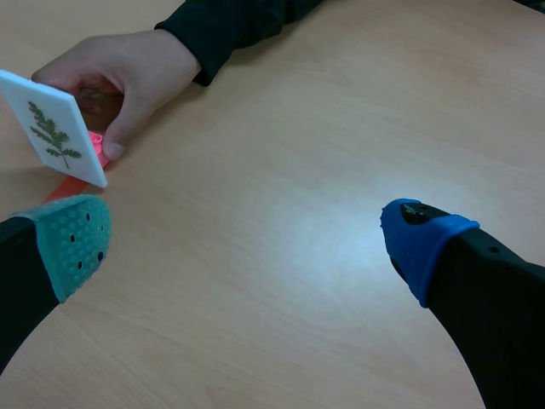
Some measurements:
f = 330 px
[request] Which sits in front relative to the camera, the spot at pixel [241, 43] or the card @ [51, 125]?
[reply] card @ [51, 125]
[request] Which sits in front relative to the camera, the spot at pixel [275, 354] or the spot at pixel [348, 249]?
[reply] spot at pixel [275, 354]
[request] Which sits in front relative to the camera, the spot at pixel [71, 143] or the spot at pixel [156, 62]?
[reply] spot at pixel [71, 143]
